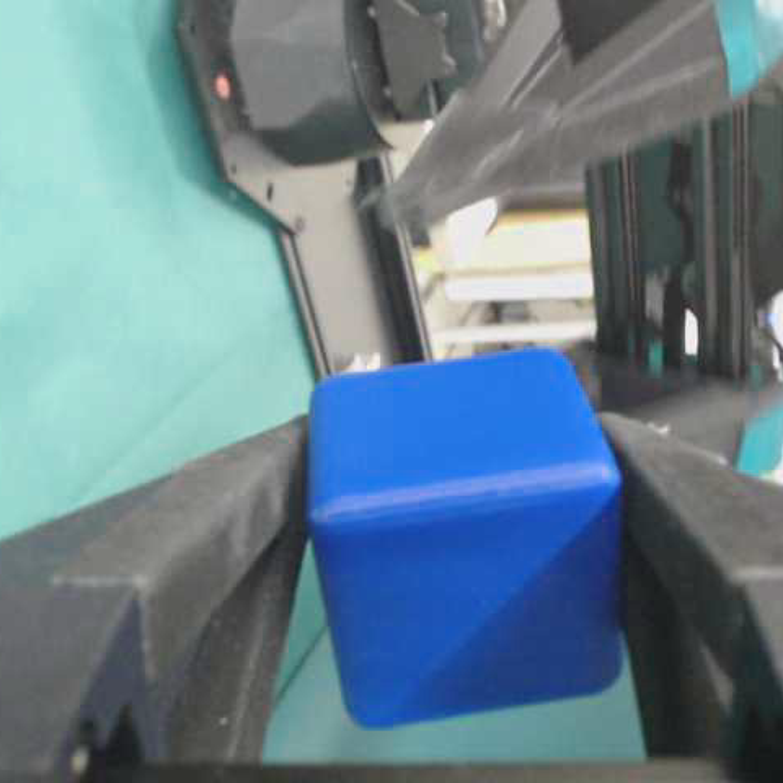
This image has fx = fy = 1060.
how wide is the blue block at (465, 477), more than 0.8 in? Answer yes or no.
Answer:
yes
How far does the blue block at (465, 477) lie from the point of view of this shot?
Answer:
Close to 0.129 m.
